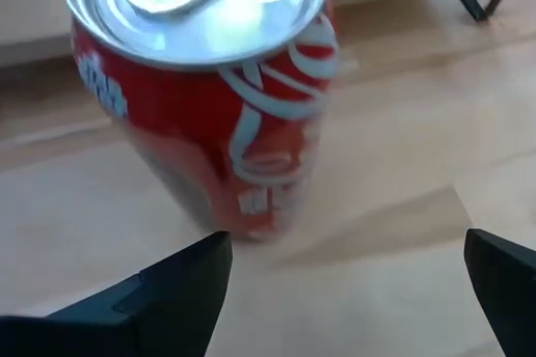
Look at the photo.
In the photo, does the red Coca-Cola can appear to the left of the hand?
Yes.
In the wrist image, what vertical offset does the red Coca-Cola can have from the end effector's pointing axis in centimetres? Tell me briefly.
Go 5.4 centimeters up.
